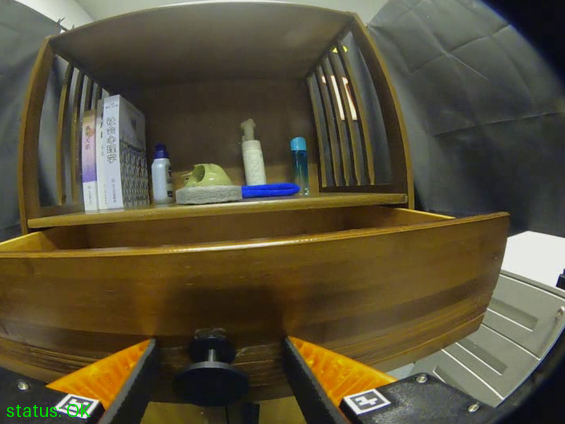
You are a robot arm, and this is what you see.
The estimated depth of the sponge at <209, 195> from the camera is 30.5 centimetres.
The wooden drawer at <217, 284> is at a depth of 12.9 centimetres.
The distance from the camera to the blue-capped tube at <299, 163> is 57.3 centimetres.
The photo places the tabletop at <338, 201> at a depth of 31.7 centimetres.
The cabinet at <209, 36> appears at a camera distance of 39.2 centimetres.
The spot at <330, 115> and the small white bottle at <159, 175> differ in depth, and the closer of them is the small white bottle at <159, 175>.
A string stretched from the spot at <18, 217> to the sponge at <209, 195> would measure 84.3 centimetres.
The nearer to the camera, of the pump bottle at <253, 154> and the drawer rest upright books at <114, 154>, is the drawer rest upright books.
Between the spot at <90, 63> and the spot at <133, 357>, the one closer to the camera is the spot at <133, 357>.
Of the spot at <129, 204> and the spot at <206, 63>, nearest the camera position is the spot at <129, 204>.
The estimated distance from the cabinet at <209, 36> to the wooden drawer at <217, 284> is 52.3 centimetres.
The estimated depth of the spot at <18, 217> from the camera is 55.8 centimetres.
